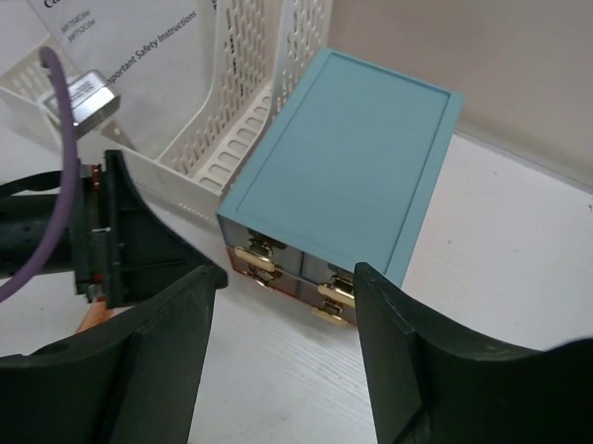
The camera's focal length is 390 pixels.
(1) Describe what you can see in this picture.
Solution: Dark gripper fingers are in the foreground near a box with a blue-grey lid and brass-coloured latches, with a white plastic basket holding a printed sheet behind it and another black gripper-like device with a purple cable at the left.
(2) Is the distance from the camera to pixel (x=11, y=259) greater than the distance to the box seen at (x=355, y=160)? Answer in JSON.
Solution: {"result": false}
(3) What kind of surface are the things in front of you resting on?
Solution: They are on a plain white surface.
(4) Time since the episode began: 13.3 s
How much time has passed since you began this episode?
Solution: 13.3 seconds
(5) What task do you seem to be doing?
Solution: Possibly handling or opening a latched box
